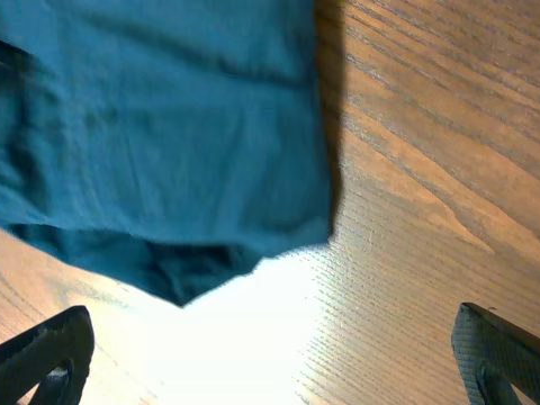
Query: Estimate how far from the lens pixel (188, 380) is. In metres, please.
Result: 0.311 metres
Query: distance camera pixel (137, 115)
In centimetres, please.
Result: 22.2 centimetres
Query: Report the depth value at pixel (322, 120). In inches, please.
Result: 9.0 inches
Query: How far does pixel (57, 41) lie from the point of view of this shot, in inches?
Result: 8.9 inches
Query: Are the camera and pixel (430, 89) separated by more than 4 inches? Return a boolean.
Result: true
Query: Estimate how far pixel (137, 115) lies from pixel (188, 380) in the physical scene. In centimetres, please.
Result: 22.5 centimetres
